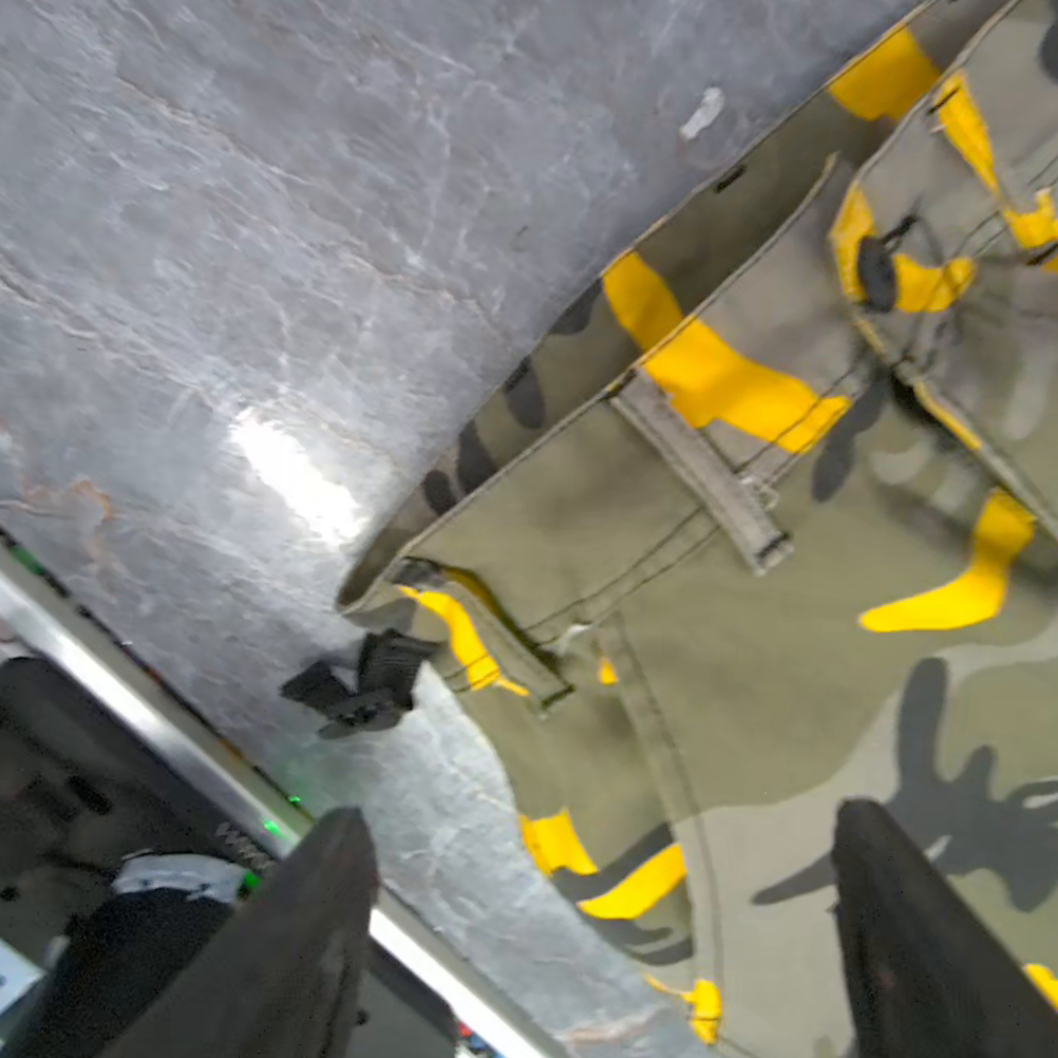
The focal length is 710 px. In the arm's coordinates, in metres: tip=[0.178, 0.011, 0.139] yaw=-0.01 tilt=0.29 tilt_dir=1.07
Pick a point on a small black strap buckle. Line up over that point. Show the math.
Small black strap buckle: at (362, 683)
Where the gripper would land: (527, 571)
Error right in the picture ≈ -0.049 m
Error up in the picture ≈ -0.040 m
Picture right, in the arm's axes = (cos(yaw), sin(yaw)) = (cos(-0.01), sin(-0.01)) = (1.000, -0.010)
Picture up, in the arm's axes = (-sin(yaw), cos(yaw)) = (0.010, 1.000)
Move = error right · picture right + error up · picture up = -0.049 · (1.000, -0.010) + (-0.040) · (0.010, 1.000) = (-0.049, -0.040) m
Target = tip + move = (0.178, 0.011) + (-0.049, -0.040) = (0.129, -0.029) m
Length of the move = √((-0.049)² + (-0.040)²) = 0.063 m
Lined up already (within 0.02 m)? 0.063 ≥ 0.02, so no
